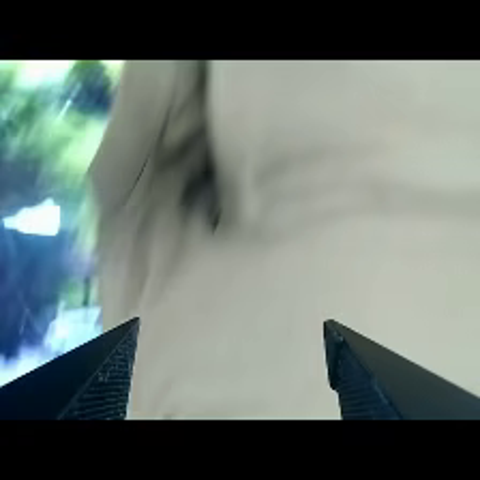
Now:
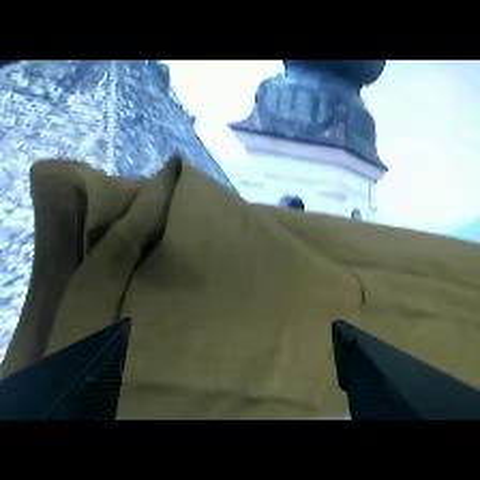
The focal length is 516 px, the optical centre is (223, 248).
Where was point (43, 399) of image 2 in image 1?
on the gripper
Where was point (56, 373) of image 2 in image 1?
on the gripper
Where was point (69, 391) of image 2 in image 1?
on the gripper
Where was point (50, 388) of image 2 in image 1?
on the gripper
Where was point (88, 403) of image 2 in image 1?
on the gripper
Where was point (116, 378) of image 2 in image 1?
on the gripper
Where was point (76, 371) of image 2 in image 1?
on the gripper
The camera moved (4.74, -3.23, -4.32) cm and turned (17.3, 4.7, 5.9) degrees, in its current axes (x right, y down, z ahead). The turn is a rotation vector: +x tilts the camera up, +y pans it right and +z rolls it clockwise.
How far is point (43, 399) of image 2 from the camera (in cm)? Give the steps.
Same point in image 1: it moves with the camera, so can't triangulate
Depth ≈ 10.1 cm
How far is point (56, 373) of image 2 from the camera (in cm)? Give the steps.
Same point in image 1: it moves with the camera, so can't triangulate
Depth ≈ 11.3 cm
